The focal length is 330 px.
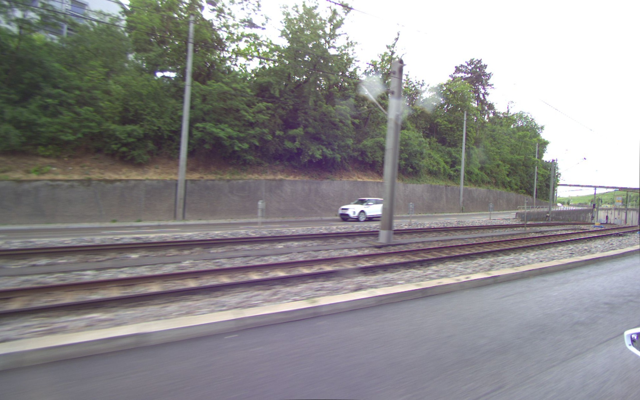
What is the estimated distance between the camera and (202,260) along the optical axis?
25.8 ft

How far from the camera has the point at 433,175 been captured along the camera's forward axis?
38.6 meters

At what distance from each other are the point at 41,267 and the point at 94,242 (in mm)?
2816

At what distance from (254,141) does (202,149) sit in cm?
351

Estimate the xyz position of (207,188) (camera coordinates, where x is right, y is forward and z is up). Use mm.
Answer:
(-7100, 20317, 850)

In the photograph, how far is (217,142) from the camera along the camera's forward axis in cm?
2397

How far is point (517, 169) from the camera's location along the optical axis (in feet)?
191

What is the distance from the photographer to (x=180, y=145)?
62.6 ft

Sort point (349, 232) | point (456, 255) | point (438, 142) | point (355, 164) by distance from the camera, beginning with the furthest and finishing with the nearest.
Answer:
point (438, 142) → point (355, 164) → point (349, 232) → point (456, 255)

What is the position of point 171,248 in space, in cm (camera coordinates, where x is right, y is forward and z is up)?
(-403, 873, -117)

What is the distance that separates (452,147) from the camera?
4278cm

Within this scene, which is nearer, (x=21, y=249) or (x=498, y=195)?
(x=21, y=249)

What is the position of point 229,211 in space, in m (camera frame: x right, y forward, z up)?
(-5.94, 21.06, -0.53)

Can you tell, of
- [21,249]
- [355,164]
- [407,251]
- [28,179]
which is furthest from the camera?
[355,164]

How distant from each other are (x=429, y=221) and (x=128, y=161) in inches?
725

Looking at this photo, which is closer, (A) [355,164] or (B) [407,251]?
(B) [407,251]

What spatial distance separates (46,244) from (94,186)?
887cm

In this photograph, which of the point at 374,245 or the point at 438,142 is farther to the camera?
the point at 438,142

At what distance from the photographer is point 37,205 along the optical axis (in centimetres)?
1555

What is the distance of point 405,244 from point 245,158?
50.6 feet

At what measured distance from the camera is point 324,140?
2684 centimetres

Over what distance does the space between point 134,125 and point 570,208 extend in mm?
48300

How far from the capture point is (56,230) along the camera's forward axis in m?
13.0
